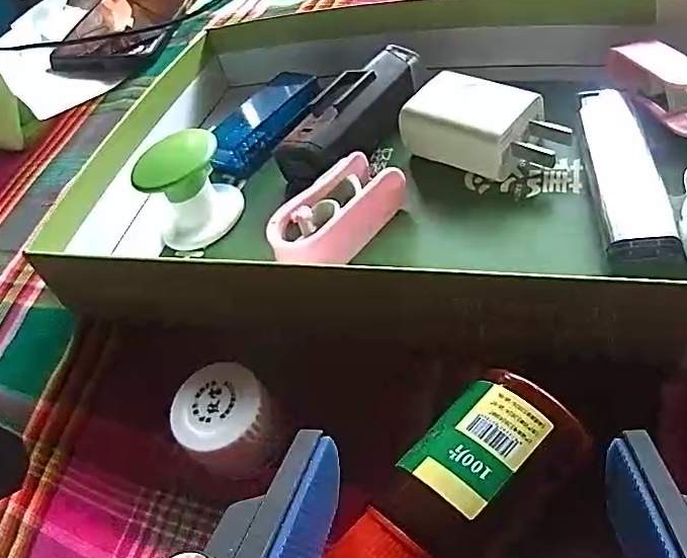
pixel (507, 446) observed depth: 11.3cm
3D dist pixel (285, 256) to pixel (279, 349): 2.7cm
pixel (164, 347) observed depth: 20.0cm
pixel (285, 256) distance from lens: 18.4cm
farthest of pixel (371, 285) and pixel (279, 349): pixel (279, 349)
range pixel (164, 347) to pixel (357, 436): 7.7cm
